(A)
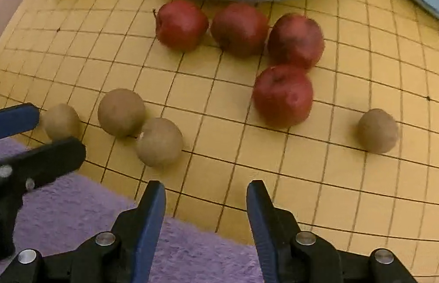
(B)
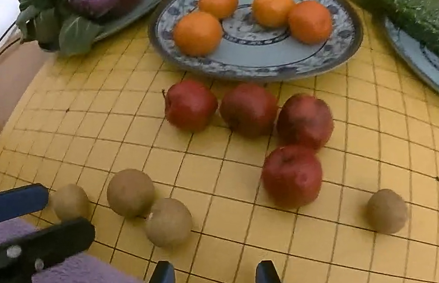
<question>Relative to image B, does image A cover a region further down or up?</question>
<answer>down</answer>
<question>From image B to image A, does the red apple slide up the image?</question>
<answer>yes</answer>
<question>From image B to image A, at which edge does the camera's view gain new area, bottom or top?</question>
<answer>bottom</answer>
